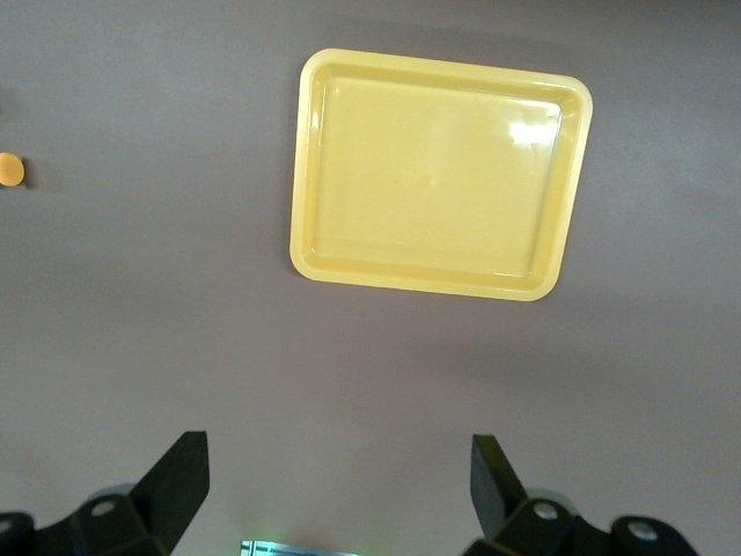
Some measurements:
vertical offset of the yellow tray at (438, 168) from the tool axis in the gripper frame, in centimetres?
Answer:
You'd move 15.0cm up.
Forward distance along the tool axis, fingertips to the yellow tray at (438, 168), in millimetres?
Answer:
It's 405mm.
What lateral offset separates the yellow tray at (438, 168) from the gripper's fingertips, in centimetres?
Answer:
Something like 9.4cm right.
